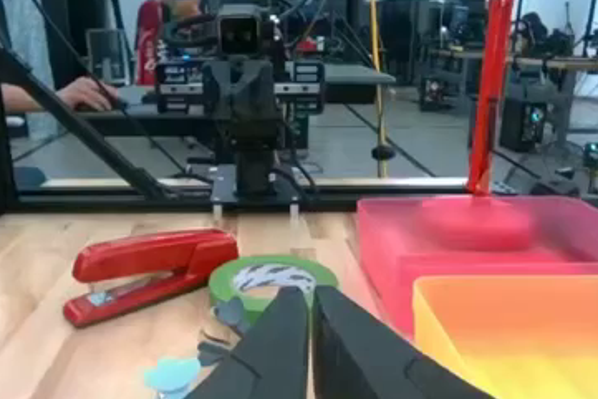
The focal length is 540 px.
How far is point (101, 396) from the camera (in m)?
0.38
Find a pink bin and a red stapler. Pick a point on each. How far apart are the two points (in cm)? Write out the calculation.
Pink bin: at (549, 237), depth: about 62.4 cm
Red stapler: at (184, 255), depth: about 52.2 cm
Gap across the image: about 41.2 cm
Depth gap = 62.4 - 52.2 = 10.2 cm
Total distance = sqrt(gap across the image^2 + depth gap^2) = sqrt(41.2^2 + 10.2^2) = 42.4 cm
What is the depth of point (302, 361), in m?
0.07
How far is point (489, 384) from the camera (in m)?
0.39
